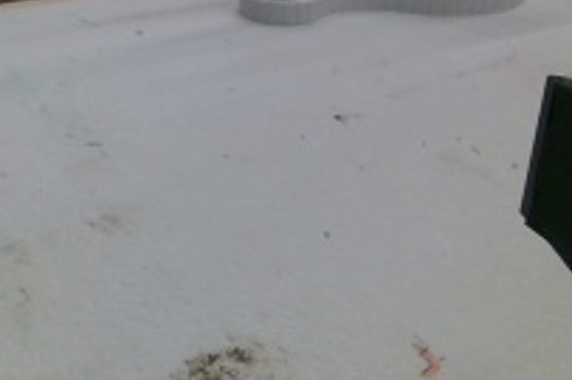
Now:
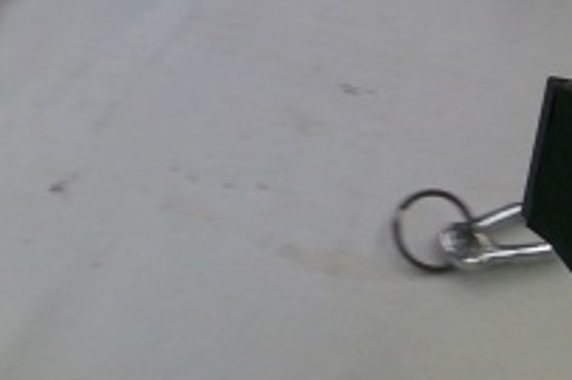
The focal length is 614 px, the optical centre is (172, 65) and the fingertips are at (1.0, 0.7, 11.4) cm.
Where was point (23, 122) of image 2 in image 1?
[320, 77]
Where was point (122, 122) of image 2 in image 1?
[414, 100]
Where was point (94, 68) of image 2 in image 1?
[395, 66]
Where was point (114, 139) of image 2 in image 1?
[402, 107]
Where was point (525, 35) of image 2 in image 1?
out of view
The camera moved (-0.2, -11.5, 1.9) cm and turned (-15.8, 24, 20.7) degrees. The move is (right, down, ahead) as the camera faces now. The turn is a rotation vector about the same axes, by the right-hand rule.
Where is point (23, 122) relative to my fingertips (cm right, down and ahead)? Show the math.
Match in image 1: (320, 77)
Lens distortion: small
Corrected for the turn = (320, 77) rotated by (15.8, -24, -20.7) degrees = (26, -102)
Disparity in y = -102 − 122 = -224 px
Pixels from centre = -102 − 65 = -167 px
Depth = (focal length × move down − pixels from centre × move ahead) / disparity = (614 × (-11.5) − (-167) × 1.9) / (-224) = (-7061 − (-317.3)) / (-224) = -6743.7 / (-224) = 30.1 cm
Right of the camera = (x − centre x) × depth / focal length = (23 − 172) × 30.1 / 614 = -7.3 cm
Down from the camera = (y − centre y) × depth / focal length = (122 − 65) × 30.1 / 614 = 2.8 cm
From the fingertips = (right, down, depth) − fingertips = (-7.3, 2.8, 30.1) − (1.0, 0.7, 11.4) = (-8.3, 2.1, 18.7) cm
Would the fingertips close on that exact spot? no
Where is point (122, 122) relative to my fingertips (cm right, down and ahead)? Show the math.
Match in image 1: (414, 100)
Lens distortion: small
Corrected for the turn = (414, 100) rotated by (15.8, -24, -20.7) degrees = (119, -107)
Disparity in y = -107 − 122 = -229 px
Pixels from centre = -107 − 65 = -172 px
Depth = (focal length × move down − pixels from centre × move ahead) / disparity = (614 × (-11.5) − (-172) × 1.9) / (-229) = (-7061 − (-326.8)) / (-229) = -6734.2 / (-229) = 29.4 cm
Right of the camera = (x − centre x) × depth / focal length = (122 − 172) × 29.4 / 614 = -2.4 cm
Down from the camera = (y − centre y) × depth / focal length = (122 − 65) × 29.4 / 614 = 2.7 cm
From the fingertips = (right, down, depth) − fingertips = (-2.4, 2.7, 29.4) − (1.0, 0.7, 11.4) = (-3.4, 2.0, 18.0) cm
Would the fingertips close on that exact spot? no
